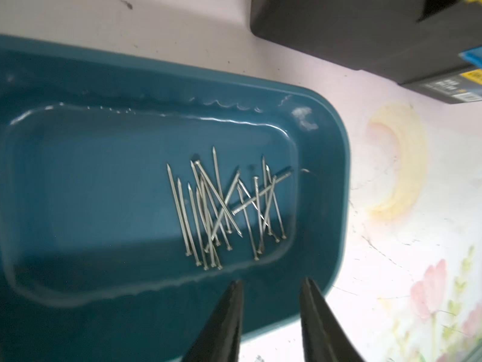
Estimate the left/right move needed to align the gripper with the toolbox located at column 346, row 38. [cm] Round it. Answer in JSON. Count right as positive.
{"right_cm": 6}
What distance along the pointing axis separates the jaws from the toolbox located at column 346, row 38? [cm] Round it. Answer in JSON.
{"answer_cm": 13}
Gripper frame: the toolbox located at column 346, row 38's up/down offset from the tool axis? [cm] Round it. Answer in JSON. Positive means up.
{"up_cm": 11}
